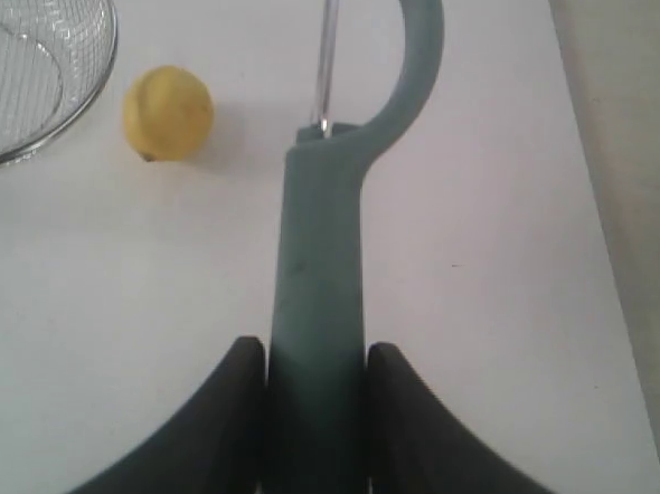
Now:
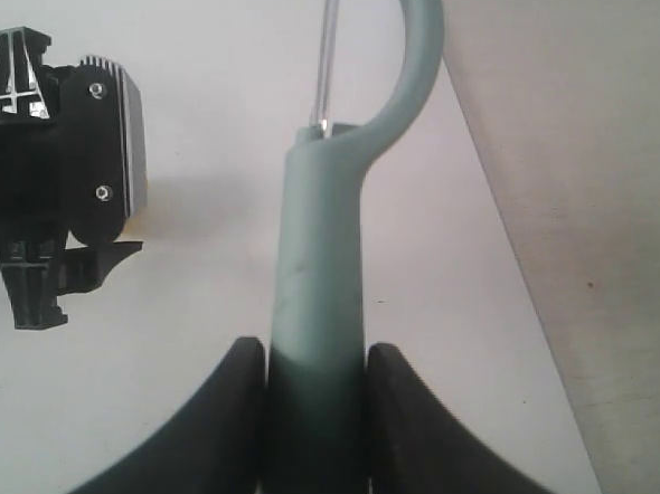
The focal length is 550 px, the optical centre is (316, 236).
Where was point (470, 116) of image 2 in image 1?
[565, 59]
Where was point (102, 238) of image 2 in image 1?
moved
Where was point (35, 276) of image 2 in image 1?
moved
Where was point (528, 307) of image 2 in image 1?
[611, 285]
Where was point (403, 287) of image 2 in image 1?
[476, 250]
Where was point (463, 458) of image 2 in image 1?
on the gripper
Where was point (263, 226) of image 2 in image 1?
hidden
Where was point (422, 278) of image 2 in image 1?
[497, 242]
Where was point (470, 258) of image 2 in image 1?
[552, 224]
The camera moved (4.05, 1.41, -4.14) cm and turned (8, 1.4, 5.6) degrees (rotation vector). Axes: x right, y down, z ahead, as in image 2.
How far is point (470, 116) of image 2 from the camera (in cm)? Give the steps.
Same point in image 1: (565, 59)
Lens distortion: small
Corrected for the turn = (565, 59) rotated by (-8, -1.4, -5.6) degrees = (526, 120)
Shift in x = 526 - 470 = 56 px
Pixels from centre = 526 - 316 = 210 px
Depth = (focal length · move right - pixels from centre · move ahead) / shift = (550 · 4.05 - 210 · (-4.14)) / 56 = (2227.5 - (-869.4)) / 56 = 3096.9 / 56 = 55.3 cm
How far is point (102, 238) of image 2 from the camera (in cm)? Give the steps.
Same point in image 1: it moved, so can't triangulate
Depth by eye ≈ 24.5 cm
